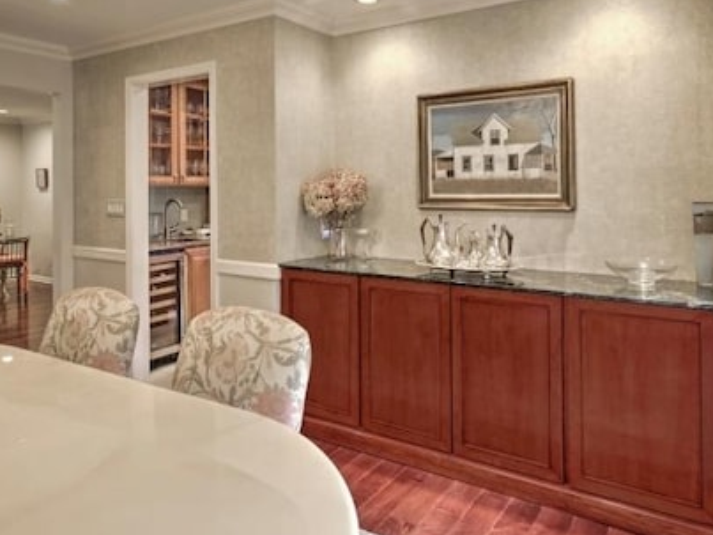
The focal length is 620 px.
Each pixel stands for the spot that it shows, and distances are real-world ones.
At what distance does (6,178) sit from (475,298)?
9152 millimetres

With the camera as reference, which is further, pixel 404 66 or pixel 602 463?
pixel 404 66

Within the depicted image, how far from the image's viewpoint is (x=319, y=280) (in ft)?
11.6

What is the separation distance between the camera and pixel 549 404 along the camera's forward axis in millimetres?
2795

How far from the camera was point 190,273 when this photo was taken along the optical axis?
5.26 metres

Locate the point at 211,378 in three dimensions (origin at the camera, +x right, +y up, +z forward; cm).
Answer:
(-45, -34, 191)

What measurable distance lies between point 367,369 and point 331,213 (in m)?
1.01

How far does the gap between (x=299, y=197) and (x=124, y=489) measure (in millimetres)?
2766

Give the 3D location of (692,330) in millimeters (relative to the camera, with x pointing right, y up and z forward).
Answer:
(1306, -245, 2416)

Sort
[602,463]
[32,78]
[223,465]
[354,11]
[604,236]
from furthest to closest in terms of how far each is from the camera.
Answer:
[32,78] > [354,11] > [604,236] > [602,463] > [223,465]

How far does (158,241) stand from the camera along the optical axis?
5.51 meters

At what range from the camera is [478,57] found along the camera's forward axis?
3.48 metres

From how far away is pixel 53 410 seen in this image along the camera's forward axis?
5.34ft

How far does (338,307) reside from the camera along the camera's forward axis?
3.48m

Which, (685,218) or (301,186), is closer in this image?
(685,218)

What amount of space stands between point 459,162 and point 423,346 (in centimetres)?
111

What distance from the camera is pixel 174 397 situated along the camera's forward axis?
1.72 metres

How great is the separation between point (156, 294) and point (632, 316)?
146 inches

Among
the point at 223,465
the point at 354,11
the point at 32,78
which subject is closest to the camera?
the point at 223,465

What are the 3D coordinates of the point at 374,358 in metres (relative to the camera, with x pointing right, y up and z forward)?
(0.10, -0.50, 3.37)

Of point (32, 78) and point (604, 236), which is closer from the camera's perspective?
point (604, 236)

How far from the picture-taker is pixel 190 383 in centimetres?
196

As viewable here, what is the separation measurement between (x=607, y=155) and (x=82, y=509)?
9.36 feet
